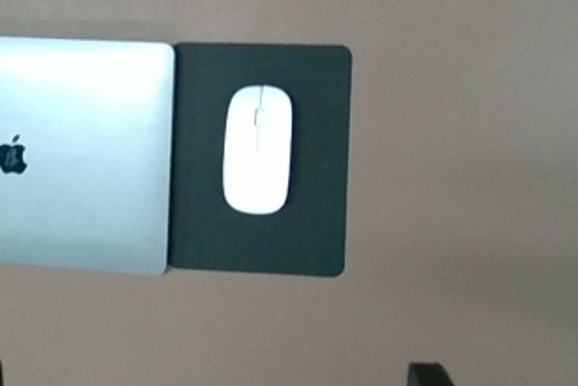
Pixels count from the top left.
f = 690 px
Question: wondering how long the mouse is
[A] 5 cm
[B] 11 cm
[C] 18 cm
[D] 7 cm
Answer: [B]

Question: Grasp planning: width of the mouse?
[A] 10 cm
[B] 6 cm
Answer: [B]

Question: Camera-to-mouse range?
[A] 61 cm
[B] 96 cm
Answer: [A]

